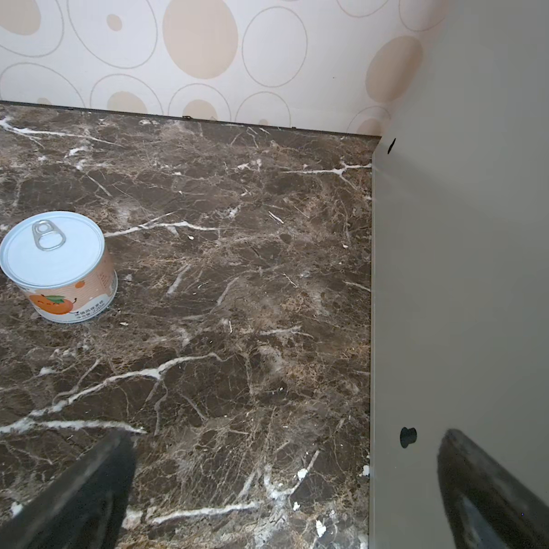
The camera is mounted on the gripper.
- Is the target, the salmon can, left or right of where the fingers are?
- Left
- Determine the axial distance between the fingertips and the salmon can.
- 0.170 m
